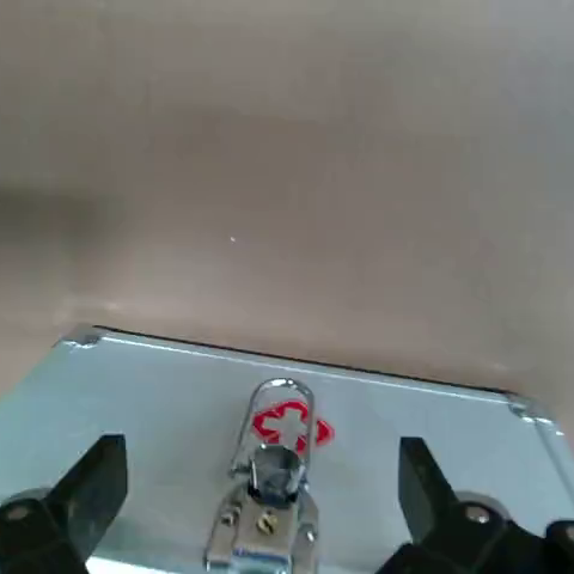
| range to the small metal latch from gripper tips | 0.027 m |
